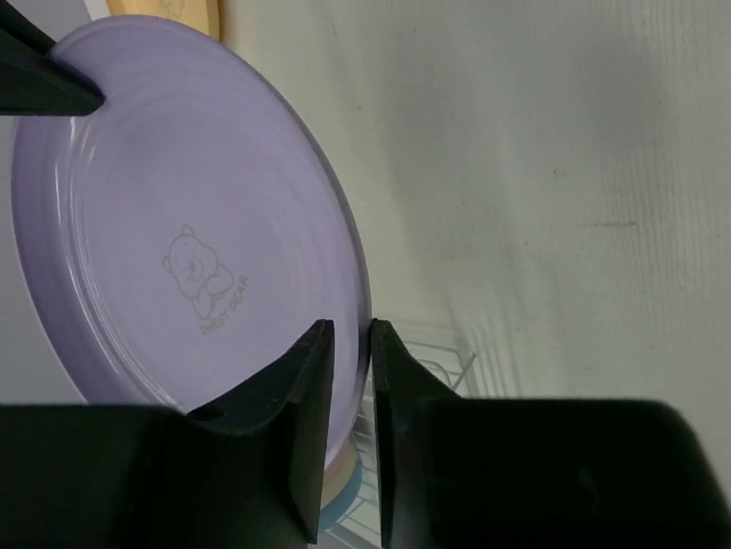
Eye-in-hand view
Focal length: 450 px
### Estimate the camera's range to the spot at (234, 175). Answer in inches.
6.3 inches

### How far away from the viewer does the spot at (122, 93) sit in inches?
6.6 inches

### How much further away from here is the spot at (343, 111) than the spot at (300, 412) in inches?
11.4 inches

### At what distance from the camera does the spot at (607, 319) appear in inches?
11.8 inches

### From where the camera sits, does the spot at (431, 367) lie nearer than the spot at (512, 262)?
no

### Between the spot at (607, 319) and the spot at (343, 111), how far is it in inches?
10.1 inches

### In the actual world, the spot at (431, 367) is how far from the spot at (512, 262) in inches?
5.9 inches

### Give the 3D distance separating the spot at (234, 175) and the spot at (122, 93). Answer in inches.
2.2 inches

